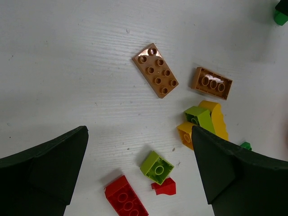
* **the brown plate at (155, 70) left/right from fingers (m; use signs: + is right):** 0.02
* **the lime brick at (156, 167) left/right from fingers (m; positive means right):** 0.02
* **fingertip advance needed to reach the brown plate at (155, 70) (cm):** 9
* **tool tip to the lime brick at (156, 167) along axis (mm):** 5
